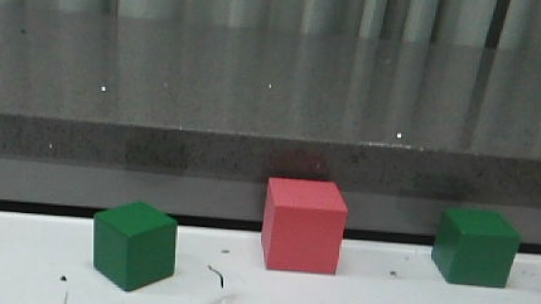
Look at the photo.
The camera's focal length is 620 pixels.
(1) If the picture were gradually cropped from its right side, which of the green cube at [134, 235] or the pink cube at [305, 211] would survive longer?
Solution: The green cube.
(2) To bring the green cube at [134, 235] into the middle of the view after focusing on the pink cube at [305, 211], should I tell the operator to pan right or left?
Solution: Left.
